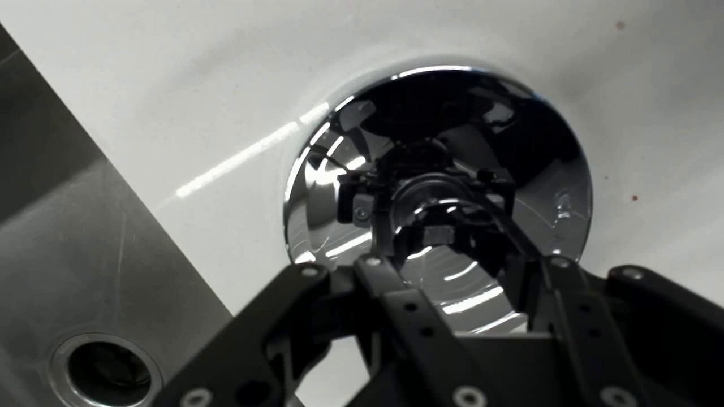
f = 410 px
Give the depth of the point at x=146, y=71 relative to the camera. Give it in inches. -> 6.7
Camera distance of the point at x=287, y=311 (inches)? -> 4.0
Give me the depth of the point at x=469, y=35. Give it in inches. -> 6.4
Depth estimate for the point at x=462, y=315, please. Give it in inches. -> 7.8
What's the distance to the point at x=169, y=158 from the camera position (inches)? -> 7.1
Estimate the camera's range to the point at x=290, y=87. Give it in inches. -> 6.7
